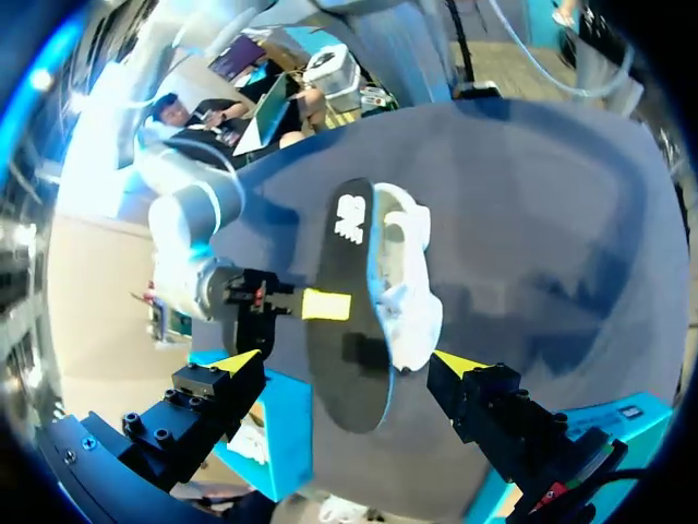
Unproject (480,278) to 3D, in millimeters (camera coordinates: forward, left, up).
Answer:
(331, -217, -19)

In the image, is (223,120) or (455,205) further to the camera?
(223,120)

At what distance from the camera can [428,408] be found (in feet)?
1.092

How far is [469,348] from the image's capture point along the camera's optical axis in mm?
321

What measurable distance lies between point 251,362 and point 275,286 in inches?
5.93

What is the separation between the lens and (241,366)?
85 millimetres

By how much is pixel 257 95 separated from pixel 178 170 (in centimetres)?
233.9

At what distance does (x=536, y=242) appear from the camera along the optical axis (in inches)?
11.27

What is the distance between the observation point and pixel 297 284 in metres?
0.517

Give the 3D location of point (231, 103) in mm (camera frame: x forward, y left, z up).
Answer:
(1101, 765, 1087)

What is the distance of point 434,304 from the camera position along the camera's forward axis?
33.8 cm

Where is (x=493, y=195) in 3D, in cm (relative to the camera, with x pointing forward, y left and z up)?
(33.3, -25.8, 12.5)

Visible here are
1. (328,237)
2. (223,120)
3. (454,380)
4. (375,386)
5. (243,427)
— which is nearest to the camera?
(454,380)

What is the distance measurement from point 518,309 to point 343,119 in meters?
1.836

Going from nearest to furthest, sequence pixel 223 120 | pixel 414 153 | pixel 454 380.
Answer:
pixel 454 380 → pixel 414 153 → pixel 223 120

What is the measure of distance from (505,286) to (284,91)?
129.3cm

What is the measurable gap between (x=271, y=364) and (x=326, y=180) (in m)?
0.474

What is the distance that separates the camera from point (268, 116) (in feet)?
2.963

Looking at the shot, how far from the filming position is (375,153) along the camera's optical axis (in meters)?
0.467

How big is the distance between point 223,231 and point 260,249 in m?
0.254

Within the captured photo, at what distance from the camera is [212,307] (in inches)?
10.17

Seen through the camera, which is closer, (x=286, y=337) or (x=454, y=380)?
(x=454, y=380)

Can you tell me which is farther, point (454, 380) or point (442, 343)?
point (442, 343)
